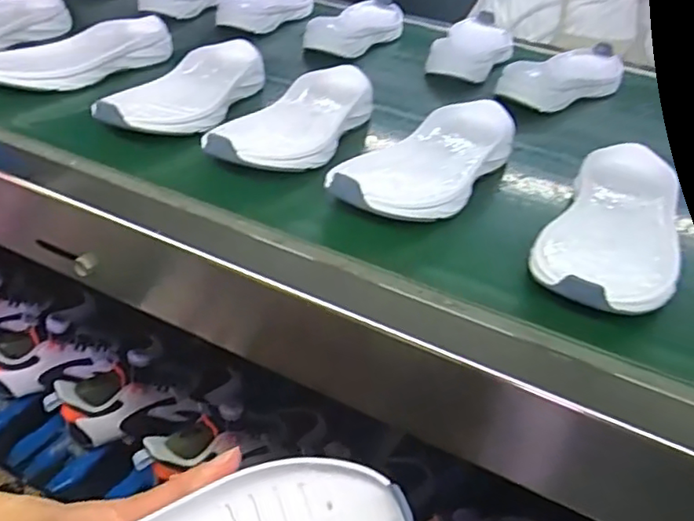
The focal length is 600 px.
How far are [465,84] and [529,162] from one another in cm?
20.0

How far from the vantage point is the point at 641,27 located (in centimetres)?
122.5

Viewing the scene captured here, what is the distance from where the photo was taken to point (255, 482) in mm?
303

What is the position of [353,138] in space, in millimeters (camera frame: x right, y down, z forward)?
(7, -120, 595)

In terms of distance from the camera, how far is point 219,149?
468 mm

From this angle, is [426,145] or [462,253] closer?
[462,253]

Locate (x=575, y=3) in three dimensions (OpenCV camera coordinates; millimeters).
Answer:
(459, -517, 1213)

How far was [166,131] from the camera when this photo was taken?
1.696ft

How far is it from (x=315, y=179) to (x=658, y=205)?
0.27 meters

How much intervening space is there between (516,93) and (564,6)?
0.69 meters

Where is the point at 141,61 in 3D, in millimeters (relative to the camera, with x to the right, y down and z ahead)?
(-227, -220, 666)

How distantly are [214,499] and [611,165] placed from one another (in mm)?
406

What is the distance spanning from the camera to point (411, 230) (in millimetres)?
460

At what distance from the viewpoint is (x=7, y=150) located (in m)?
0.49

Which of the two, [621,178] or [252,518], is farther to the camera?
[621,178]

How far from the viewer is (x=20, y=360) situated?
75.6cm

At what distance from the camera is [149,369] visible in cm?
73.6

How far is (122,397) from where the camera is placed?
0.71m

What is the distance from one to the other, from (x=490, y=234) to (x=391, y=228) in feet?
0.25

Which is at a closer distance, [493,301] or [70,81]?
[493,301]

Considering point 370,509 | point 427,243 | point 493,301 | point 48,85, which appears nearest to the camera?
point 370,509

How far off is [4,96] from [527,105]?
53.4cm

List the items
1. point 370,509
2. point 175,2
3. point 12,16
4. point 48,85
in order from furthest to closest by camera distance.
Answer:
point 175,2 > point 12,16 > point 48,85 > point 370,509
